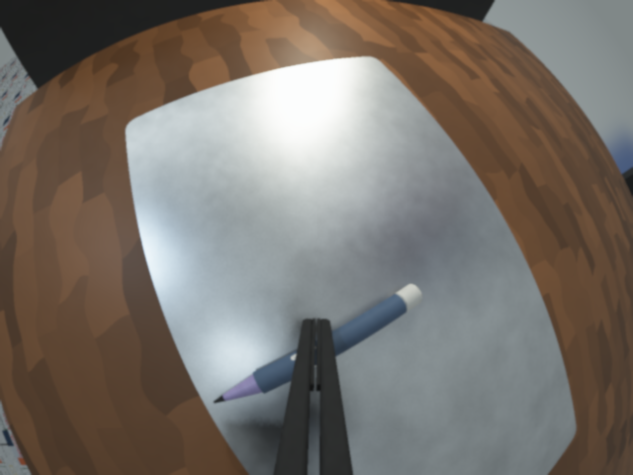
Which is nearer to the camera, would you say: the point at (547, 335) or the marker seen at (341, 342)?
The marker seen at (341, 342) is nearer.
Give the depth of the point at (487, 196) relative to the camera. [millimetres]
186 mm, roughly.
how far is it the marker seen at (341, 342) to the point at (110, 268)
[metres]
roughly 0.145 m
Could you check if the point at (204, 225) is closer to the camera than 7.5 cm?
No
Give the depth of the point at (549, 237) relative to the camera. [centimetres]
The point at (549, 237) sits about 18.7 cm away.
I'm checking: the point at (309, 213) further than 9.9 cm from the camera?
Yes
